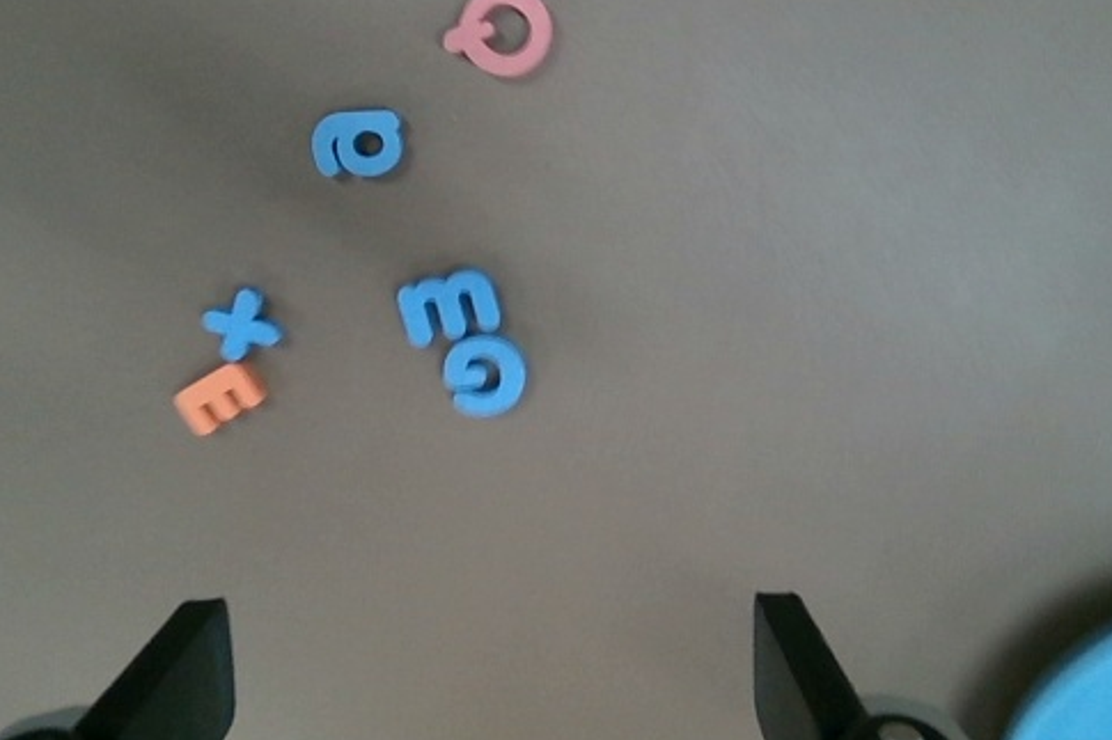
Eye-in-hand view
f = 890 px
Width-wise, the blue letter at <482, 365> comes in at 3.2 centimeters.
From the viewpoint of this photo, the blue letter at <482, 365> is 34.9 centimeters away.
